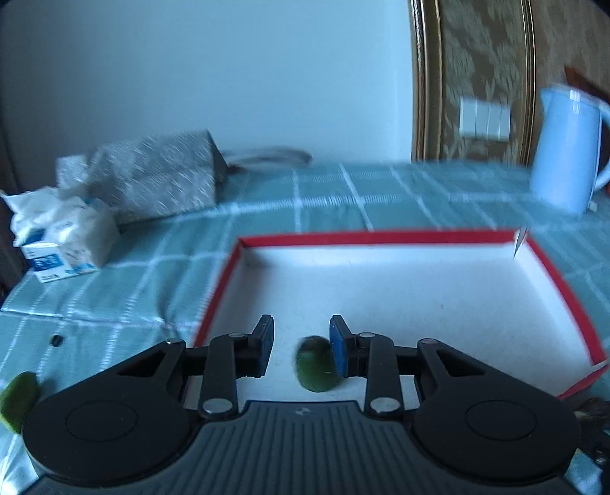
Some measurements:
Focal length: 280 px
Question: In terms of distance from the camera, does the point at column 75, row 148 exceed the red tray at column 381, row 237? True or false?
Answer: true

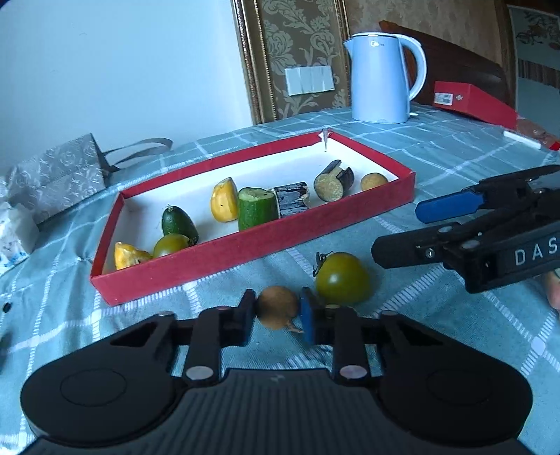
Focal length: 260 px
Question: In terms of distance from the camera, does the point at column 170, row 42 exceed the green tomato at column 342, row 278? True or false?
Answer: true

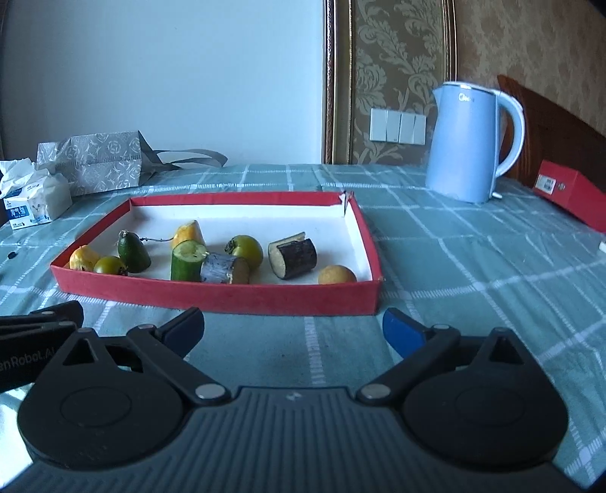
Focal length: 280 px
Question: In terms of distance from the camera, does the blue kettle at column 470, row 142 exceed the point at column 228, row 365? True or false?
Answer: true

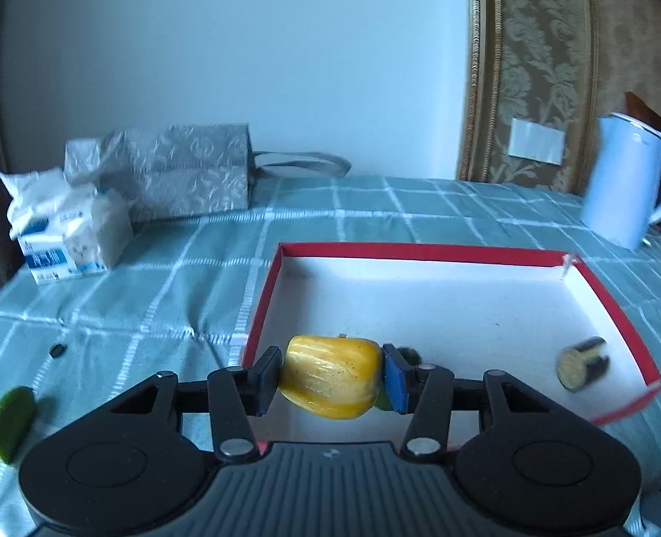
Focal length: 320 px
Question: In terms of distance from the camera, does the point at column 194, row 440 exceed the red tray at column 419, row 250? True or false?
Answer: false

